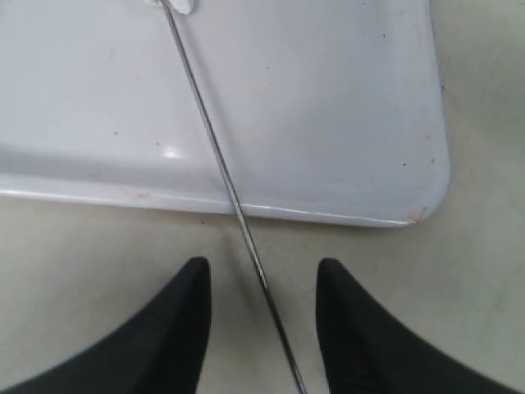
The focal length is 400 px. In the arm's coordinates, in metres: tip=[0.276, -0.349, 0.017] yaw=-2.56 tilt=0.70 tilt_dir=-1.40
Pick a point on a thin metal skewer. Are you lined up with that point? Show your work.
Thin metal skewer: at (221, 162)
Spot straight below the gripper: (246, 286)
Offset right in the image ≈ -0.010 m
Offset up in the image ≈ 0.045 m
Image right, in the arm's axes = (cos(yaw), sin(yaw)) = (cos(-2.56), sin(-2.56)) = (-0.836, -0.549)
Image up, in the arm's axes = (-sin(yaw), cos(yaw)) = (0.549, -0.836)
Move = offset right × image right + offset up × image up = -0.010 × (-0.836, -0.549) + 0.045 × (0.549, -0.836) = (0.033, -0.032) m
Goal = tip + move = (0.276, -0.349) + (0.033, -0.032) = (0.309, -0.381) m
Distance to move = √(0.033² + (-0.032)²) = 0.046 m
Lined up (within 0.02 m)? 0.046 ≥ 0.02, so no
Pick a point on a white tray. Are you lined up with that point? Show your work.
White tray: at (321, 89)
Spot straight below the gripper: (246, 286)
Offset right in the image ≈ 0.033 m
Offset up in the image ≈ 0.081 m
Image right, in the arm's axes = (cos(yaw), sin(yaw)) = (cos(-2.56), sin(-2.56)) = (-0.836, -0.549)
Image up, in the arm's axes = (-sin(yaw), cos(yaw)) = (0.549, -0.836)
Move = offset right × image right + offset up × image up = 0.033 × (-0.836, -0.549) + 0.081 × (0.549, -0.836) = (0.017, -0.086) m
Goal = tip + move = (0.276, -0.349) + (0.017, -0.086) = (0.293, -0.435) m
Distance to move = √(0.017² + (-0.086)²) = 0.088 m
Lined up (within 0.02 m)? 0.088 ≥ 0.02, so no
